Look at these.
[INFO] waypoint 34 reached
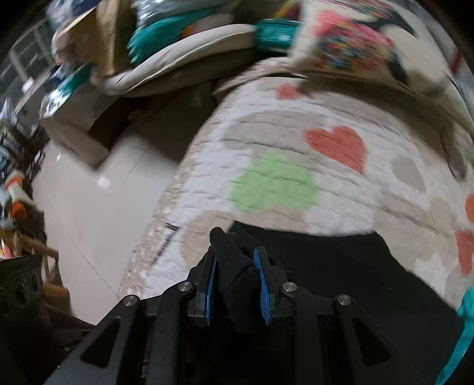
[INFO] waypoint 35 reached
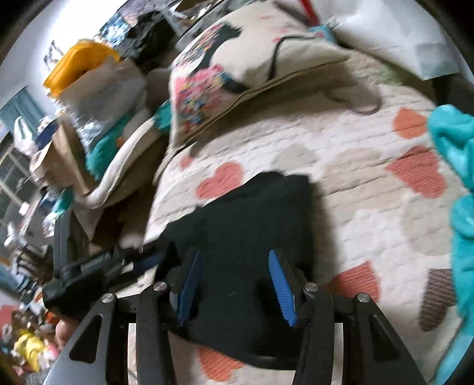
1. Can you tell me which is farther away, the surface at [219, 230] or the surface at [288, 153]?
surface at [288, 153]
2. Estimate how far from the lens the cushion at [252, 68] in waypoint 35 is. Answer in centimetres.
24.4
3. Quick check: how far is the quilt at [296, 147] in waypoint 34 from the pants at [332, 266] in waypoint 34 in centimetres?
13.8
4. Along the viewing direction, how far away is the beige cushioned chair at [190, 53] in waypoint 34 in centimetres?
29.1
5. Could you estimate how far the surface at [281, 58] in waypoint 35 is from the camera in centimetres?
22.2
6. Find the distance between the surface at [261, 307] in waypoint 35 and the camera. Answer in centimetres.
12.8
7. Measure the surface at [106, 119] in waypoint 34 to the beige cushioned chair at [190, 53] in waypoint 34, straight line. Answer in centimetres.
81.9
